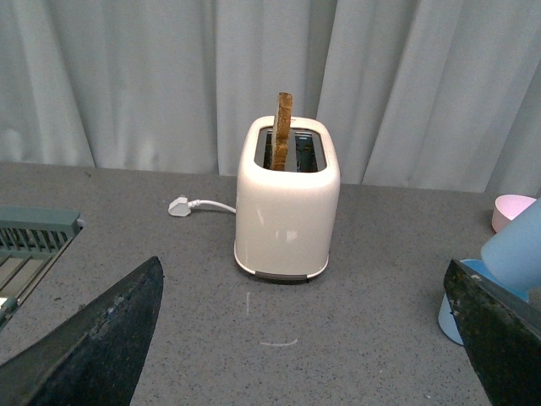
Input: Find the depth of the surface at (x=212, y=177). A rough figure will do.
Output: Roughly 0.73 m.
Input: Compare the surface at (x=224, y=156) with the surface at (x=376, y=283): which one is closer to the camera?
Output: The surface at (x=376, y=283).
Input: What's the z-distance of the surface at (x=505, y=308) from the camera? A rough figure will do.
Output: Roughly 0.08 m.
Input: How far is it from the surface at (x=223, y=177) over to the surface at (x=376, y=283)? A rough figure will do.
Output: Roughly 0.39 m.
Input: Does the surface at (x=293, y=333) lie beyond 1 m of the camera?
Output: No.
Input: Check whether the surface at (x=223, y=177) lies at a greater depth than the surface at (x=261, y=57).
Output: Yes.
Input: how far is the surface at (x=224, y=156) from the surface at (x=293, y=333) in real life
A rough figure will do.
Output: Roughly 0.41 m.
